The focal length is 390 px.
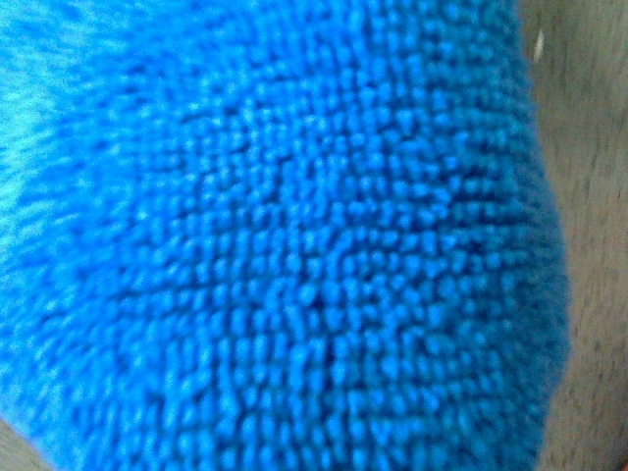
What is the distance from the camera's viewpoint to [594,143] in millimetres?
174

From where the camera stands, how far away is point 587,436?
0.182 m

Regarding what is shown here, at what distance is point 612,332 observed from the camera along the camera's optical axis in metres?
0.182

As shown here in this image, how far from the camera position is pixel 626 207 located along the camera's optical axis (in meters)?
0.178

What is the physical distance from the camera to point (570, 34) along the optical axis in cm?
16.8

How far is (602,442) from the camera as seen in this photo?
7.21 inches

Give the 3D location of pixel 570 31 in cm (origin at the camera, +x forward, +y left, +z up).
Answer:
(16.8, -11.1, 9.1)

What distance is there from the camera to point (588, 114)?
0.566 feet

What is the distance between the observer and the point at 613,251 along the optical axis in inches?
7.07

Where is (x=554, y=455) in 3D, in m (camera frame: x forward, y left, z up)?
(0.181, -0.112, -0.101)

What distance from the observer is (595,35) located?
170 mm

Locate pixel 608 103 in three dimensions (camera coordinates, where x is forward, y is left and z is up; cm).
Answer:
(17.3, -13.2, 6.1)
